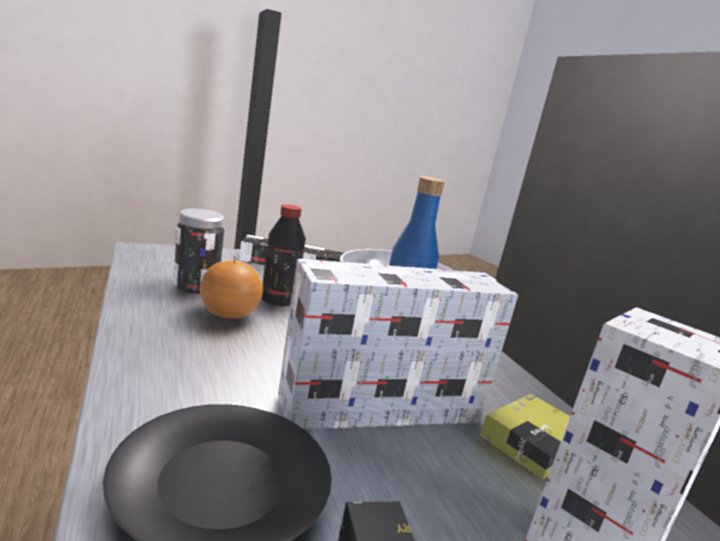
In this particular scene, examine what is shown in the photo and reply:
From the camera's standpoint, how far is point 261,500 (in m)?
0.38

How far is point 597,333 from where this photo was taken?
3.161ft

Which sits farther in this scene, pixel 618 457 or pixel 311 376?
pixel 311 376

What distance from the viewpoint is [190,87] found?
8.572 feet

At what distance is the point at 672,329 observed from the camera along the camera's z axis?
33.5 centimetres

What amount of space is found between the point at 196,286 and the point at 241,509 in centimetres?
41.7

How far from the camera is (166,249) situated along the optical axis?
2.935 feet

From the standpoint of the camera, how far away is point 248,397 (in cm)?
51.4

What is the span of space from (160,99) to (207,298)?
7.404 ft

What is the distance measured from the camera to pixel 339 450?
462 mm

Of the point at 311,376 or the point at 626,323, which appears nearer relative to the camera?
the point at 626,323

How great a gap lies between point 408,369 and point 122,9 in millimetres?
2517

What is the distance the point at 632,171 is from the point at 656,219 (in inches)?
4.06

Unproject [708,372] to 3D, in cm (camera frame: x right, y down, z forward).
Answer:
(19.4, 5.7, 28.7)

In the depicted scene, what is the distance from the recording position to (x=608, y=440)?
32.7 cm

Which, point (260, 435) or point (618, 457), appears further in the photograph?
point (260, 435)

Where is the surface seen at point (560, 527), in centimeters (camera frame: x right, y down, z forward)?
(14.0, 17.9, 35.5)

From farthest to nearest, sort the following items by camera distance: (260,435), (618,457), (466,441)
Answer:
(466,441)
(260,435)
(618,457)

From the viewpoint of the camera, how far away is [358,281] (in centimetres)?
45.4

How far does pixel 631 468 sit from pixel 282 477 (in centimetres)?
25.3

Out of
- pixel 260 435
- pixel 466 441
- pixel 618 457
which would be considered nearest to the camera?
pixel 618 457

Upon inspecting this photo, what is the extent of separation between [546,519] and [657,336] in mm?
153

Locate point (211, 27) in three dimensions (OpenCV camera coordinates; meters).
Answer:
(-0.758, -1.238, 2.570)
